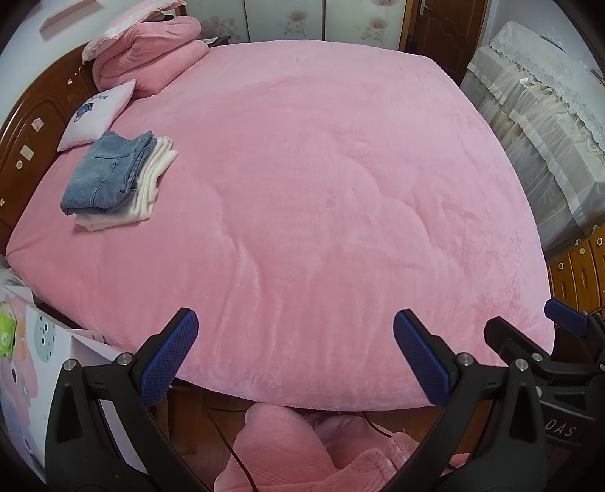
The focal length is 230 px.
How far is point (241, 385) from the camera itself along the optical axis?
41.5cm

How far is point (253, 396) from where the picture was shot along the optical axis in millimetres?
412

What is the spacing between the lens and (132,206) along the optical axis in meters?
0.531

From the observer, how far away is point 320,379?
1.362 ft

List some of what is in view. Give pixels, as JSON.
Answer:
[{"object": "box", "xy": [34, 360]}, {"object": "small pillow", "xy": [98, 114]}, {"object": "bed", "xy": [321, 190]}, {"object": "covered cabinet", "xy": [536, 114]}, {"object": "folded pink quilt", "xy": [150, 57]}, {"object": "pink fleece garment", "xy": [288, 450]}]
